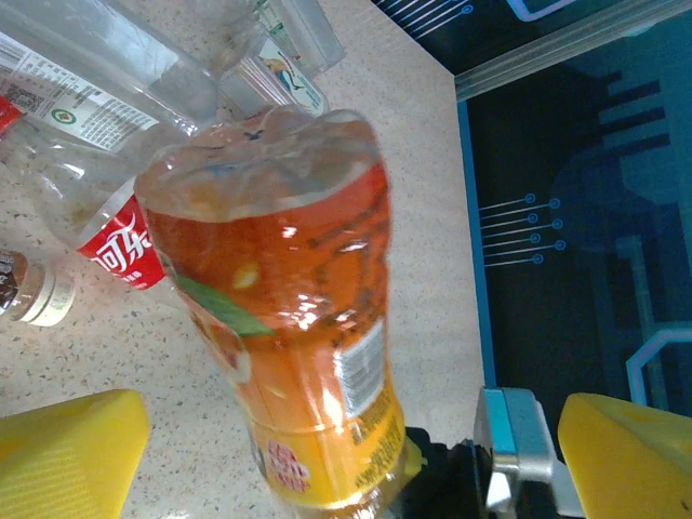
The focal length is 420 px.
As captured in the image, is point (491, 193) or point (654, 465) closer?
point (654, 465)

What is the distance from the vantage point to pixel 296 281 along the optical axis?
0.367 ft

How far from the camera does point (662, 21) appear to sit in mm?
638

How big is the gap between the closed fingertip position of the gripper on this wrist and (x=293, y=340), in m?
0.030

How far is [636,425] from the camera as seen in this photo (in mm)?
73

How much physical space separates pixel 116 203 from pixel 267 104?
164 millimetres

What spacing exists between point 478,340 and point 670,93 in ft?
1.558

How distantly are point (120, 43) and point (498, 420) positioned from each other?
0.275 meters

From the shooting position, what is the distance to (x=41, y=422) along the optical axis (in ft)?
0.241

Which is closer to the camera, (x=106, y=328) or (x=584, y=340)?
(x=106, y=328)

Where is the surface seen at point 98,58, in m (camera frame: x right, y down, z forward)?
(-0.130, -0.105, 0.218)

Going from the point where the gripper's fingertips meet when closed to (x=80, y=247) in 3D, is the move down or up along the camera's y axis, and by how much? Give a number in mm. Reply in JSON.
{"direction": "up", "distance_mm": 41}

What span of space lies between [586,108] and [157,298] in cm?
72.8

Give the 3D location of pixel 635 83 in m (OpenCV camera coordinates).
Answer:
(0.457, -0.277, 0.658)

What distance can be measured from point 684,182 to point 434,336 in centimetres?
43.1

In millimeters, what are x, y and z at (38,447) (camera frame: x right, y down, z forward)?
(-48, 30, 65)

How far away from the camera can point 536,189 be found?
2.440 ft

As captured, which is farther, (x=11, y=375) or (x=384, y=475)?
(x=11, y=375)

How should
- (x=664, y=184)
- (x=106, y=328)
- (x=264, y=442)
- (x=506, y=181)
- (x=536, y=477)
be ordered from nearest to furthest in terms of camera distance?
(x=264, y=442) < (x=536, y=477) < (x=106, y=328) < (x=664, y=184) < (x=506, y=181)

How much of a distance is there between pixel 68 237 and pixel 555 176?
72.0 cm

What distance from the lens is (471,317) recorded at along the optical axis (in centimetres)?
70.0

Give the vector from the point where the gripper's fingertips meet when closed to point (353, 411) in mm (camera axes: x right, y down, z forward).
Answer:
(1, 14, 40)

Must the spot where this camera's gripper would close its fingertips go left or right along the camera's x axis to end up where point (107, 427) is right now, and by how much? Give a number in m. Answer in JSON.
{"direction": "left", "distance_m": 0.047}

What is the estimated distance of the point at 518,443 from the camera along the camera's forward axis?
174mm

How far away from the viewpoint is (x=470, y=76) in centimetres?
80.8

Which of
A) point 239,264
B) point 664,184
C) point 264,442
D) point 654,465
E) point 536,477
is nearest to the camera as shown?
point 654,465

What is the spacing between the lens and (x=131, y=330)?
28.9cm
